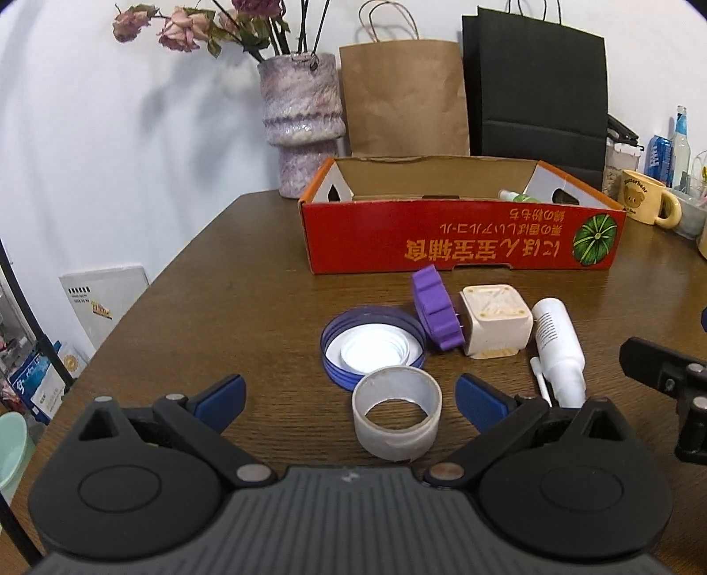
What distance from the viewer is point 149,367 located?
8.59 inches

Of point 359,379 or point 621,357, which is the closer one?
point 621,357

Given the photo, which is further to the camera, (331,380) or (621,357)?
(331,380)

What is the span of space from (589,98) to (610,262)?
0.341 meters

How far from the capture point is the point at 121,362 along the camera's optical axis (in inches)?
8.80

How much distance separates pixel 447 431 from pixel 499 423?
0.305 ft

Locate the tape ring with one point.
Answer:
[397, 418]

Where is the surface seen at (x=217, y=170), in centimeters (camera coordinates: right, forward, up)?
(-28.0, 61.5, 25.9)

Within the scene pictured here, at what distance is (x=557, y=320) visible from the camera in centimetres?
18.6

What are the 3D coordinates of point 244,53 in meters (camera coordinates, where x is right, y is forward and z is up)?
(-0.206, 0.481, 0.462)

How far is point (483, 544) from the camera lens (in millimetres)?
38

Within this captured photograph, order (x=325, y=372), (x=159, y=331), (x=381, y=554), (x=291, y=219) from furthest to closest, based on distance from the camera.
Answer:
(x=291, y=219), (x=159, y=331), (x=325, y=372), (x=381, y=554)

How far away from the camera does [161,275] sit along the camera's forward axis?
343 mm

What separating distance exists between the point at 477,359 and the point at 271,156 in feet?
1.833

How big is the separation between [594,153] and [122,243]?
3.575ft

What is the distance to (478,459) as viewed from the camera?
6.4 centimetres

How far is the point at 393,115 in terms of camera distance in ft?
1.595

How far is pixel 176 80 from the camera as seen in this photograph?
50.1 centimetres
